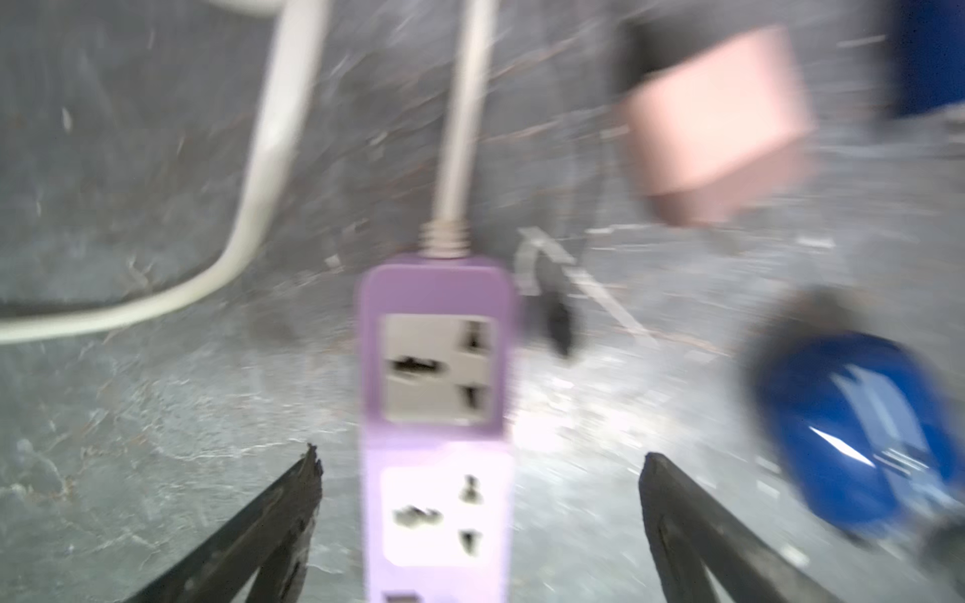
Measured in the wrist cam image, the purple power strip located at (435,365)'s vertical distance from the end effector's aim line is 1.7 cm up.
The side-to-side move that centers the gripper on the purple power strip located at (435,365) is 1.5 cm to the left.
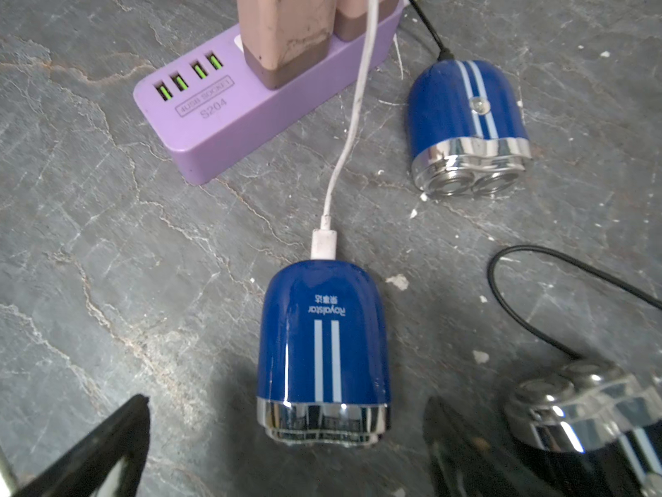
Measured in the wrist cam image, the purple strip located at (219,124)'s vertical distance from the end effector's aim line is 7.8 cm up.
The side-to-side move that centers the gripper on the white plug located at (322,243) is 1.4 cm to the right.
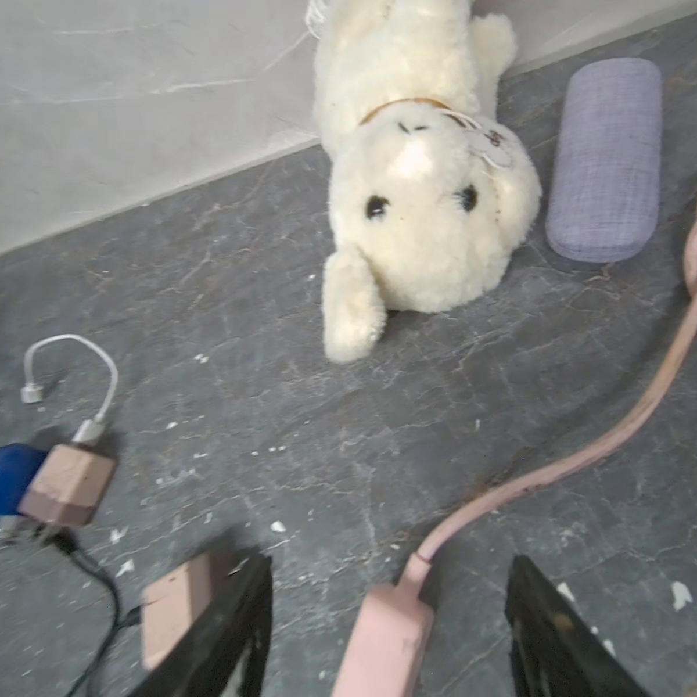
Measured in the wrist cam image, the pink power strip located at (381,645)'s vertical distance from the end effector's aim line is 8.7 cm down.
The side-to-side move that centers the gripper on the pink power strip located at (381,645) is 0.6 cm to the left.
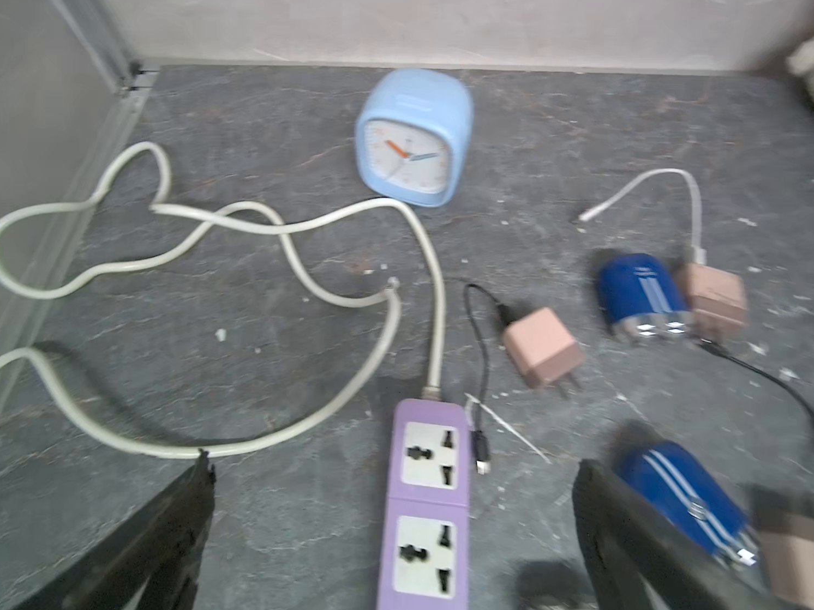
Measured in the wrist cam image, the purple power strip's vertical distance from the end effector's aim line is 12.3 cm down.
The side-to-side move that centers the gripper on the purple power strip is 2.2 cm to the right.
